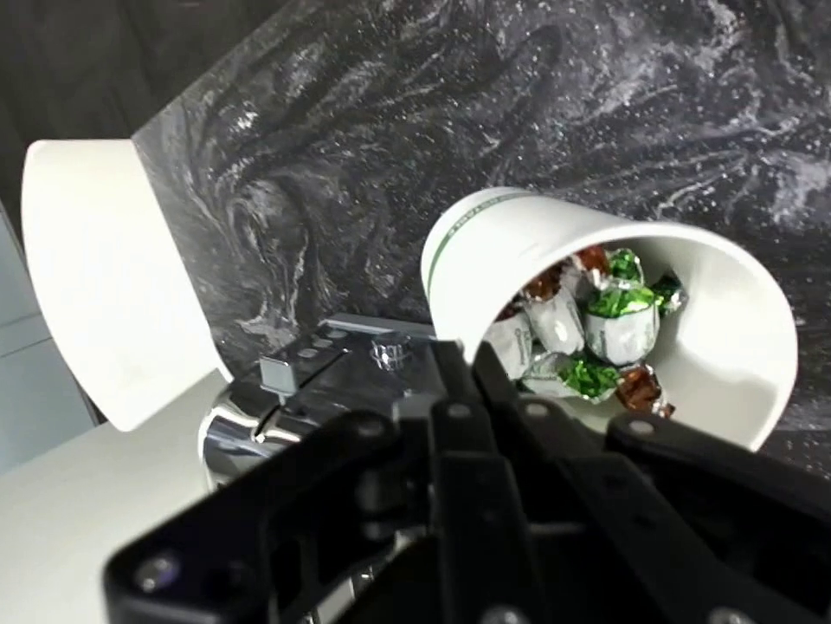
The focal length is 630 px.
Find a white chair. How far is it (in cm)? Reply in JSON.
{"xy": [109, 277], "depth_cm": 96.3}
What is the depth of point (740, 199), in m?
0.323
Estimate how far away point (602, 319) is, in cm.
20.5
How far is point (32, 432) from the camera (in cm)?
319.4
